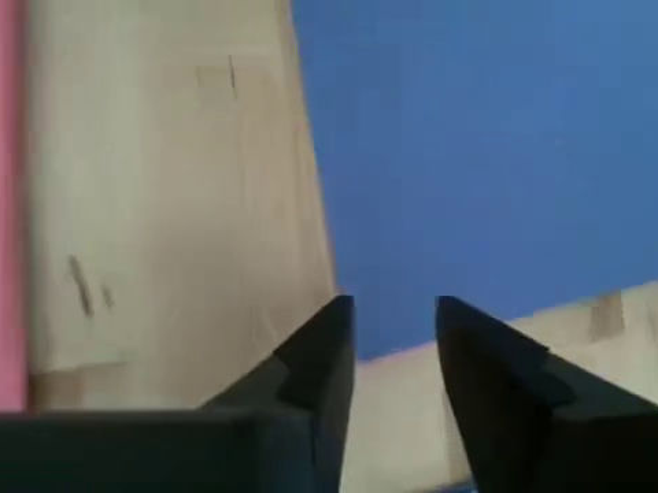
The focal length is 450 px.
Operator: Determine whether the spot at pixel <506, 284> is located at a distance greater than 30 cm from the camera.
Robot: No
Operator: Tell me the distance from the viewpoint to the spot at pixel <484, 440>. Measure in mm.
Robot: 76 mm from the camera.
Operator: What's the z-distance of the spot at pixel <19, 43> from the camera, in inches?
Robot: The camera is 4.7 in from the spot at pixel <19, 43>.
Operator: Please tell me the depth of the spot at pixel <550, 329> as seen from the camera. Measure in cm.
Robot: That's 16.5 cm.
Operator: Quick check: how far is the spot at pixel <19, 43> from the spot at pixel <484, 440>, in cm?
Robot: I'd say 14.4 cm.
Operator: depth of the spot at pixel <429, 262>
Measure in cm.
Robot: That's 15.3 cm.
